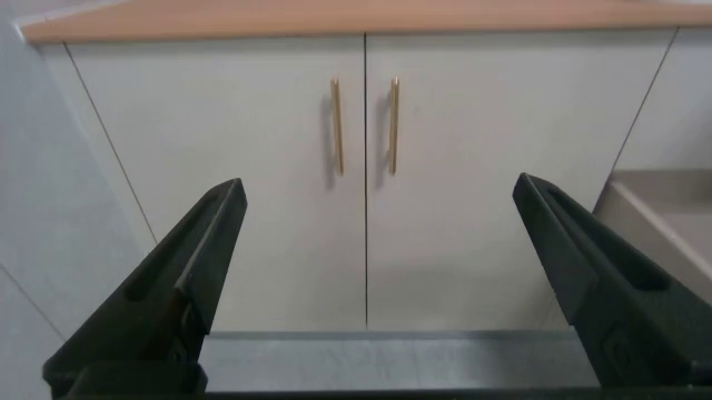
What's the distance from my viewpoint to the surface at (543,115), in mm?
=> 528 millimetres
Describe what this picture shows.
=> A gripper's two dark fingers are in front of a closed white cabinet with two doors, slim gold-coloured vertical handles and a wood-toned top.
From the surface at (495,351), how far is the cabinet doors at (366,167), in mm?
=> 642 millimetres
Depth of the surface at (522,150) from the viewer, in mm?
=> 564 millimetres
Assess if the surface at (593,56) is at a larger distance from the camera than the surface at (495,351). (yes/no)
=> No
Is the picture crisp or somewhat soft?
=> The picture is somewhat soft, with fine detail slightly blurred.
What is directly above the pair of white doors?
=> A light orange-brown countertop is directly above the doors.
